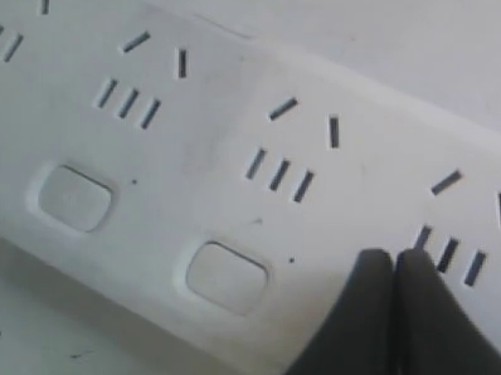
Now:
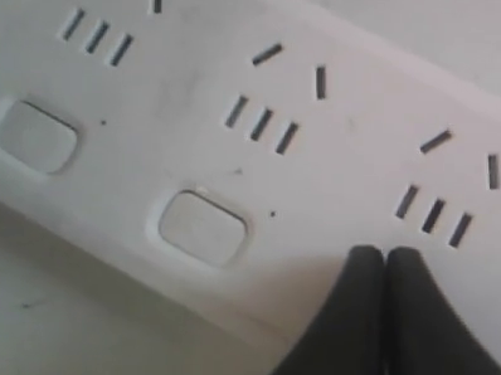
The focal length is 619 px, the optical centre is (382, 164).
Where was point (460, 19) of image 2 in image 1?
[472, 116]
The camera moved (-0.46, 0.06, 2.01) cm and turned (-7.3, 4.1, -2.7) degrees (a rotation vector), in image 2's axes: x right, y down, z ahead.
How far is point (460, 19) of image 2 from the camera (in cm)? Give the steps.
Match in image 1: (472, 116)
Lens distortion: small
Without the rotation = (472, 116) rotated by (7.3, -4.1, 2.7) degrees = (432, 39)
Disparity in x = 432 − 460 = -28 px
Pixels from centre = 432 − 382 = 50 px
Depth = (focal length × move right − pixels from centre × move ahead) ÷ disparity = (619 × (-0.46) − 50 × 2.01) ÷ (-28) = (-284.74 − 100.5) ÷ (-28) = -385.24 ÷ (-28) = 13.8 cm
